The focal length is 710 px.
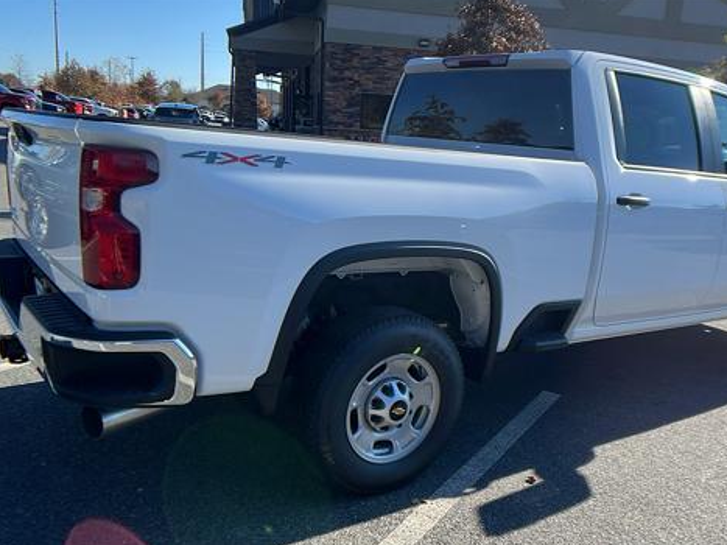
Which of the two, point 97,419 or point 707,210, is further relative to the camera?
point 707,210

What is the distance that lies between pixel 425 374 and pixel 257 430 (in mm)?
1079

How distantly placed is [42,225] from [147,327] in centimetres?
90

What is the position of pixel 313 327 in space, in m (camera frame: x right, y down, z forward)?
(-0.22, 0.25, 3.17)

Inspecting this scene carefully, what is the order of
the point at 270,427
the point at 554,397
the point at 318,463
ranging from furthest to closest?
1. the point at 554,397
2. the point at 270,427
3. the point at 318,463

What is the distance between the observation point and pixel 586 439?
3.94 metres

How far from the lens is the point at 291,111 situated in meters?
26.7

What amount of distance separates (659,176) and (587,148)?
1.76ft

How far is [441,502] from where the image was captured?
3.23m

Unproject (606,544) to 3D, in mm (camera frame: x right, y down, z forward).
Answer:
(1026, 1148, 2945)

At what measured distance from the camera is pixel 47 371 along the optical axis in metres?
2.56

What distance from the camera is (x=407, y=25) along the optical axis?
17593 millimetres

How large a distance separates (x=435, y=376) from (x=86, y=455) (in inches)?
68.2

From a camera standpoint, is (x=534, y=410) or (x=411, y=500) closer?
(x=411, y=500)

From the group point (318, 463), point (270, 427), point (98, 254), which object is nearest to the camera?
point (98, 254)

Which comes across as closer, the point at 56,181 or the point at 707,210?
the point at 56,181

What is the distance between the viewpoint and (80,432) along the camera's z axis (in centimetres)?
374

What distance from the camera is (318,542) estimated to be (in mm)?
2875

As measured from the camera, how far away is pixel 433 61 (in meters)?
4.76

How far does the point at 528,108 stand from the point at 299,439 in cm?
231

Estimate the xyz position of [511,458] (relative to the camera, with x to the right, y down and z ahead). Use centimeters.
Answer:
(78, 98, 368)

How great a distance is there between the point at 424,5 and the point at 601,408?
49.4 feet

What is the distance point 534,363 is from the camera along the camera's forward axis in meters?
5.24
